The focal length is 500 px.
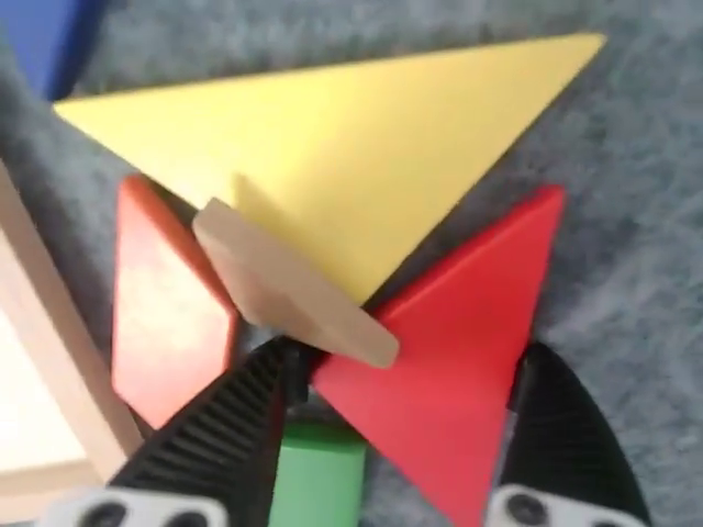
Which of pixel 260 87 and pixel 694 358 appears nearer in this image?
pixel 260 87

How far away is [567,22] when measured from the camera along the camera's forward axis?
89 mm

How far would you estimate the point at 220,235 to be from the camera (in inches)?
3.40

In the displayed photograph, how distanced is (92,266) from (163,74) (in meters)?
0.049

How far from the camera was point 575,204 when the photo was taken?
0.106 meters

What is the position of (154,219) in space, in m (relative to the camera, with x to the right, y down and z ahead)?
(-0.041, -0.008, 0.106)

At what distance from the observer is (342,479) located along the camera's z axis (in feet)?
0.426

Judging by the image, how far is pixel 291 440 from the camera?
131mm

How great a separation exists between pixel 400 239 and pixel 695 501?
114 mm

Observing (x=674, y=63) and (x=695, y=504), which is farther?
(x=695, y=504)

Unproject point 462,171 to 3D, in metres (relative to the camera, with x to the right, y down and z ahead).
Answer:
(0.023, -0.017, 0.098)

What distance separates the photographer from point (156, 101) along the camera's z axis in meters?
0.097

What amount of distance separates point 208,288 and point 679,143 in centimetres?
10.1

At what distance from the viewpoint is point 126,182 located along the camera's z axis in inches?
4.11

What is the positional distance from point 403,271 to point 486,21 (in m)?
0.054

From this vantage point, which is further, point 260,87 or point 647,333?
point 647,333

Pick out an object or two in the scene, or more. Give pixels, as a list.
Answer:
- red triangle (461, 318)

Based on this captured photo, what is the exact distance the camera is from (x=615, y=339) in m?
0.117
